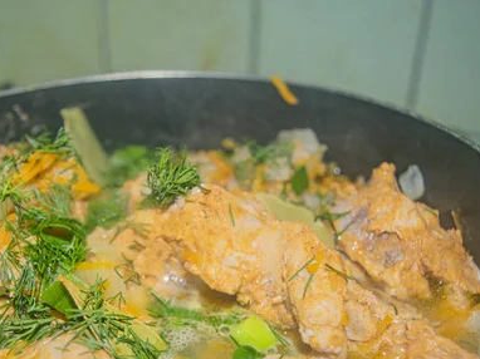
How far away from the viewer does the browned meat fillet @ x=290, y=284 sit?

30.6 centimeters

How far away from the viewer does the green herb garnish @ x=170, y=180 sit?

33.4 centimeters

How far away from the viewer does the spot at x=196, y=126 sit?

41.7 centimeters

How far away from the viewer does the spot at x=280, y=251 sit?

31.6 centimeters

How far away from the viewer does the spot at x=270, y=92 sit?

39.2 centimeters

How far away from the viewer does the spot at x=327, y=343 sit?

29.4 centimeters

